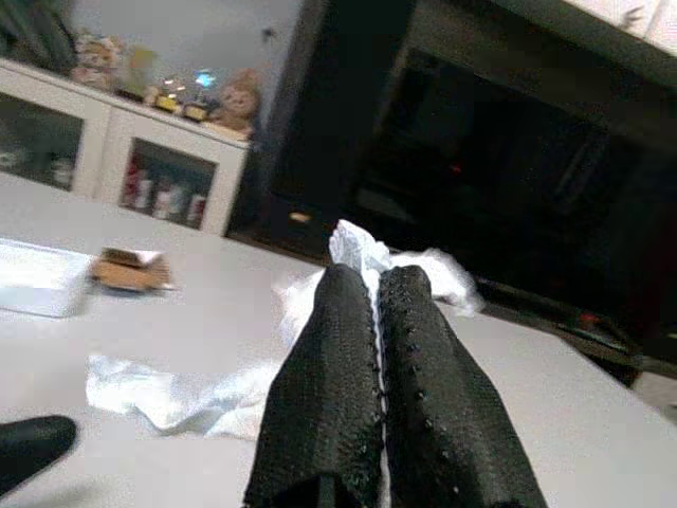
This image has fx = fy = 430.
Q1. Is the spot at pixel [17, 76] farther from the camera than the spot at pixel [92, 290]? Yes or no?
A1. Yes.

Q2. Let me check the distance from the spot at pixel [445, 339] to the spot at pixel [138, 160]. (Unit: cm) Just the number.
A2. 128.3

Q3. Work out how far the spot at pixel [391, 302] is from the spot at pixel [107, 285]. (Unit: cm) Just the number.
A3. 55.0

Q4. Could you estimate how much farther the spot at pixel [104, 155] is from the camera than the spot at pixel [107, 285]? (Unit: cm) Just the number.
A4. 59.6

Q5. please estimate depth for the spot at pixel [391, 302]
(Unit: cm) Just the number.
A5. 8.4

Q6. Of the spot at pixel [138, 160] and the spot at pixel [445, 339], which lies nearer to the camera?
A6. spot at pixel [445, 339]

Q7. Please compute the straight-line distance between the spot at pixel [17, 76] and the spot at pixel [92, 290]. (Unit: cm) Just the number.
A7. 87.4

